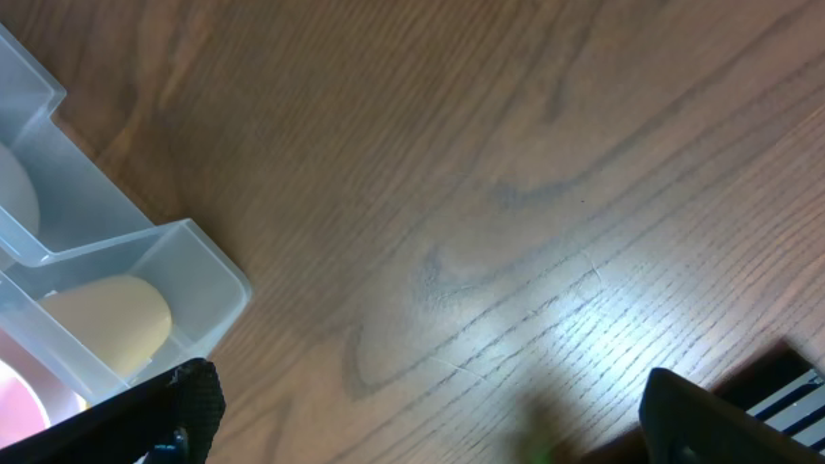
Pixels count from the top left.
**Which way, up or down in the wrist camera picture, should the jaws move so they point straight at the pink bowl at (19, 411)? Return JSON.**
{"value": "down"}

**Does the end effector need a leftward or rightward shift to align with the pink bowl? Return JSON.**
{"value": "left"}

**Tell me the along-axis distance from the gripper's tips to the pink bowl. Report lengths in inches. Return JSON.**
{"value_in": 3.1}

